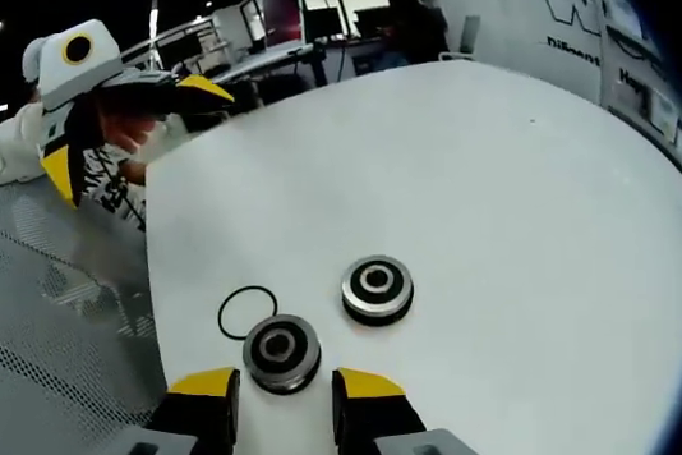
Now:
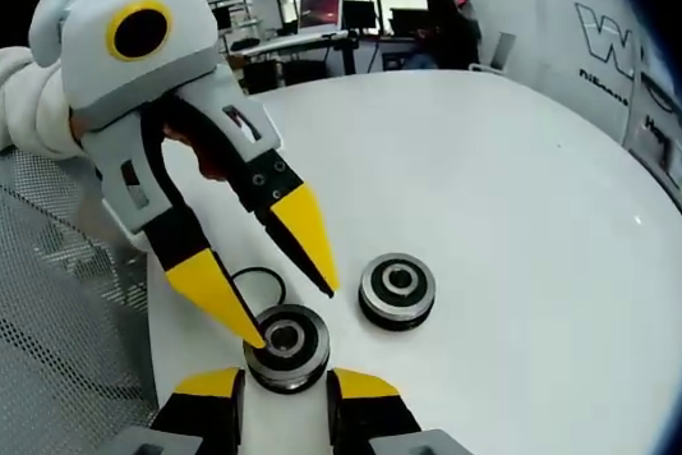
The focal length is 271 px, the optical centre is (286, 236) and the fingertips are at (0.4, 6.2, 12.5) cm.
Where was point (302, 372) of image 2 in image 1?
[296, 373]
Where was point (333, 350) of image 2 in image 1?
[324, 351]
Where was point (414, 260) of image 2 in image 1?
[389, 259]
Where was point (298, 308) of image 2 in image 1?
[287, 317]
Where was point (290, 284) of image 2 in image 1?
[279, 296]
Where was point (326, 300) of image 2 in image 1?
[311, 306]
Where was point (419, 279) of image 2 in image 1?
[395, 276]
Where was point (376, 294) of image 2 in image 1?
[356, 295]
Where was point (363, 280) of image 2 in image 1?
[343, 285]
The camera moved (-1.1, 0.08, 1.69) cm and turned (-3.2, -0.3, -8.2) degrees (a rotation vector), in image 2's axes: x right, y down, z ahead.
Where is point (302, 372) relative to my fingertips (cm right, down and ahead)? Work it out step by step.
In image 1: (296, 373)
Lens distortion: too large to triangulate
Depth by eye: about 10.8 cm
Right of the camera: about 0.7 cm
Down from the camera: about 6.0 cm
Offset = (right, down, depth) - fingertips = (0.7, 6.0, 10.8) - (0.4, 6.2, 12.5) = (0.3, -0.2, -1.7) cm
Would the fingertips close on that exact spot? yes
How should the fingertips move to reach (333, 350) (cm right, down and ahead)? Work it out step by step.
In image 1: (324, 351)
Lens distortion: small
Without the rotation = (324, 351) rotated by (3.2, 0.3, 8.2) degrees = (309, 338)
Disparity in x = 309 - 333 = -24 px
Pixels from centre = 309 - 286 = 23 px
Depth = (focal length * move right - pixels from centre * move ahead) / disparity = (271 * (-1.1) - 23 * 1.69) / (-24) = (-298.1 - 38.87) / (-24) = -336.97 / (-24) = 14.0 cm
Right of the camera: about 2.7 cm
Down from the camera: about 6.4 cm
Offset = (right, down, depth) - fingertips = (2.7, 6.4, 14.0) - (0.4, 6.2, 12.5) = (2.3, 0.2, 1.5) cm
Would the fingertips close on that exact spot? maybe
